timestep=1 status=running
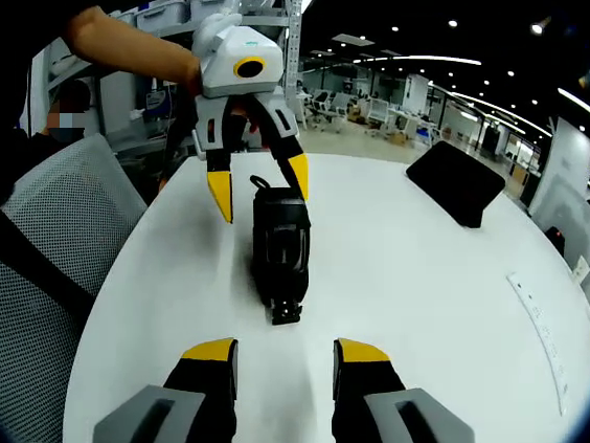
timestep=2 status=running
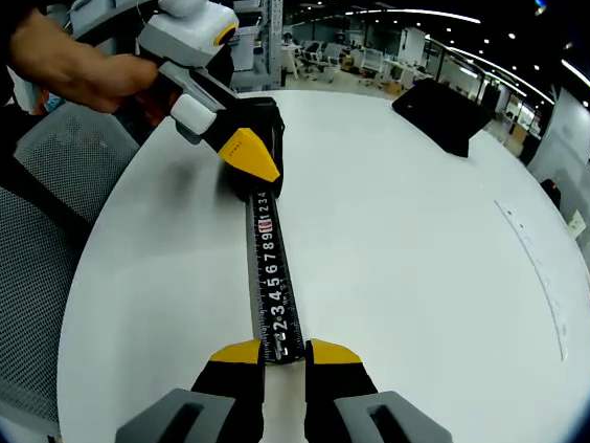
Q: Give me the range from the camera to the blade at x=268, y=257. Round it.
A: 0.14 meters
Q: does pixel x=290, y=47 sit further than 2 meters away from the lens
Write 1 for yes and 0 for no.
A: 1
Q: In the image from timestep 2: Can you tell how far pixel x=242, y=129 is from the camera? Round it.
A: 0.17 meters
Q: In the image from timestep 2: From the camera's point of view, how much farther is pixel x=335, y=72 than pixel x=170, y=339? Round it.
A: 3.44 meters
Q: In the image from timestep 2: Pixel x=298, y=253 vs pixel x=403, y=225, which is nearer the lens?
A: Pixel x=298, y=253
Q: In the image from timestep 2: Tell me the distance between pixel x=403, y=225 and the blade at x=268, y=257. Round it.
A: 0.14 meters
